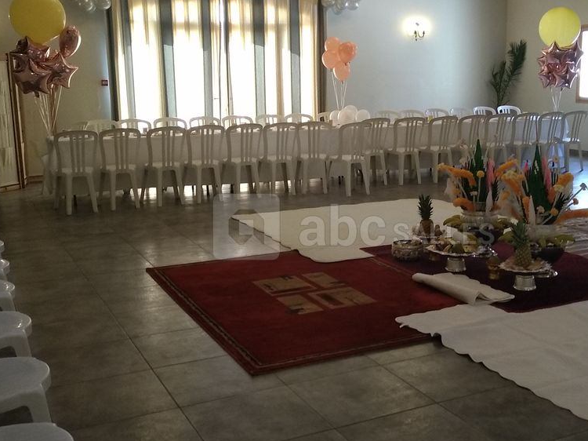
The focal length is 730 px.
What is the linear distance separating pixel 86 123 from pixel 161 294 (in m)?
5.68

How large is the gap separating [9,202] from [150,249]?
3.21m

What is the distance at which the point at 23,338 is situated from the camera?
2807 mm

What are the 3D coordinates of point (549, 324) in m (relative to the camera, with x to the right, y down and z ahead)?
(1.38, 0.56, 3.85)

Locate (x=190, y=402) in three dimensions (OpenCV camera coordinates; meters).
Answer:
(-0.44, 0.78, 3.17)

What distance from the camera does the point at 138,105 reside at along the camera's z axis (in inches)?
434

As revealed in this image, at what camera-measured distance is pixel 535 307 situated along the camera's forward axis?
4.15 m

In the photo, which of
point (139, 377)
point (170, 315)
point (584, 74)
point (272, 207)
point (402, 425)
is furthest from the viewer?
point (584, 74)

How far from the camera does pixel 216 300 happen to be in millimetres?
4530

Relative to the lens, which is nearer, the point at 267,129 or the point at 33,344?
the point at 33,344

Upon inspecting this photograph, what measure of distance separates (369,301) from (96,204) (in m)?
4.25

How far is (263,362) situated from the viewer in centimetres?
355

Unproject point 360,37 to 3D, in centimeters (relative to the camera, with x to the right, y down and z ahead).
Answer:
(113, -311, 1237)

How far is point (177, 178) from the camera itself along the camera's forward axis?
8.12m

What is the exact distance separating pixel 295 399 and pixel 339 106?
375 inches

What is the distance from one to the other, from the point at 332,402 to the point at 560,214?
2132 millimetres

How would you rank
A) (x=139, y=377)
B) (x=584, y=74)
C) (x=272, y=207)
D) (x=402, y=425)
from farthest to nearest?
(x=584, y=74) > (x=272, y=207) > (x=139, y=377) > (x=402, y=425)

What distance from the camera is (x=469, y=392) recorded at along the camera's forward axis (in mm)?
3150

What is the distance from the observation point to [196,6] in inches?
436

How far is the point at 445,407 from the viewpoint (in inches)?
119

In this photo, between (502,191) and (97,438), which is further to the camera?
(502,191)

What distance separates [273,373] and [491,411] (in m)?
1.04
